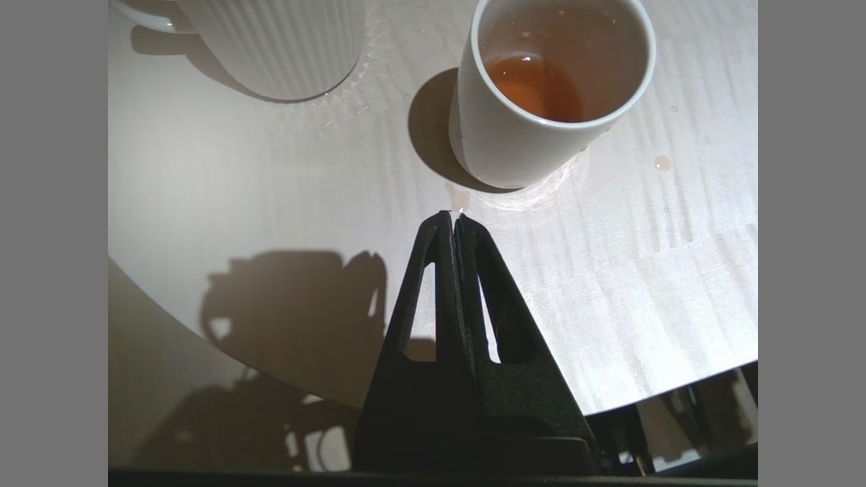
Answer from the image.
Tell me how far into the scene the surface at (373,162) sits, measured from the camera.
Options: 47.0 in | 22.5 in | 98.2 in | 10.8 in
10.8 in

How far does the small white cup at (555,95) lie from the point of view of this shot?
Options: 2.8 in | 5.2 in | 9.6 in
9.6 in

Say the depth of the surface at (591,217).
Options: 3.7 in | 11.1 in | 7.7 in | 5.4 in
11.1 in

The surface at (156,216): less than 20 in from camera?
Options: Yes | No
Yes

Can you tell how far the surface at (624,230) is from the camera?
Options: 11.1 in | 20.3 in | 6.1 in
11.1 in

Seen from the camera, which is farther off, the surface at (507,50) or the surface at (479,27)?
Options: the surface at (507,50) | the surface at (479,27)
the surface at (507,50)

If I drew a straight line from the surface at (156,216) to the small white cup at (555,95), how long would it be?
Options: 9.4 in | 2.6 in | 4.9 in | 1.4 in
9.4 in

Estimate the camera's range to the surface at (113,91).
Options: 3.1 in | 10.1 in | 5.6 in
10.1 in

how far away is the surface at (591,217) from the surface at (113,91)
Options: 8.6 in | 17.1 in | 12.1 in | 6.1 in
12.1 in

